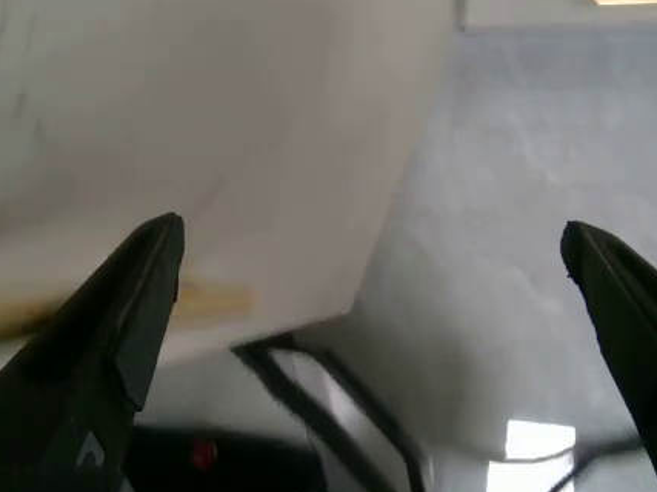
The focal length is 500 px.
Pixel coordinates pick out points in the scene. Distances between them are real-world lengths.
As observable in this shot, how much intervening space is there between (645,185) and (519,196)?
0.17 m

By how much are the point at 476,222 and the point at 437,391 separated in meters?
0.25

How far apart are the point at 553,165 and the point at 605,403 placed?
0.33 metres

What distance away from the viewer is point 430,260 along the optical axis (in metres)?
0.73

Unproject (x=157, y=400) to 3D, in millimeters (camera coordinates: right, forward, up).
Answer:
(-186, 552, -169)

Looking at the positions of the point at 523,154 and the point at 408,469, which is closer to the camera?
the point at 408,469

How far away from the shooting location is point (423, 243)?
734 mm

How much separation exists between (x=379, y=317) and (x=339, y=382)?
0.758 ft

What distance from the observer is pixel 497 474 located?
0.69 m

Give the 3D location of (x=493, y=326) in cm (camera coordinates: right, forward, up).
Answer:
(23.3, 70.4, -11.4)

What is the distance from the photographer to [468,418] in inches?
27.67

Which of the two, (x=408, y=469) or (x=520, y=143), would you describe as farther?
(x=520, y=143)

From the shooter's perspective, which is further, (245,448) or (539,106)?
(539,106)

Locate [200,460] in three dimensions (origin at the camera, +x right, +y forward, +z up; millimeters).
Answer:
(-136, 537, -229)

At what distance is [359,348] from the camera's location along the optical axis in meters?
0.75

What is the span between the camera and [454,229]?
0.73 meters

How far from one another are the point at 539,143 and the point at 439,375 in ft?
1.18

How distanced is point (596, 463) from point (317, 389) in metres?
0.42

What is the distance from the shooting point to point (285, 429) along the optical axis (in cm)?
52.5

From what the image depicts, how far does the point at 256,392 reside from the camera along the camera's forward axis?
0.53 m

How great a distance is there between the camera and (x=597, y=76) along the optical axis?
2.270 ft
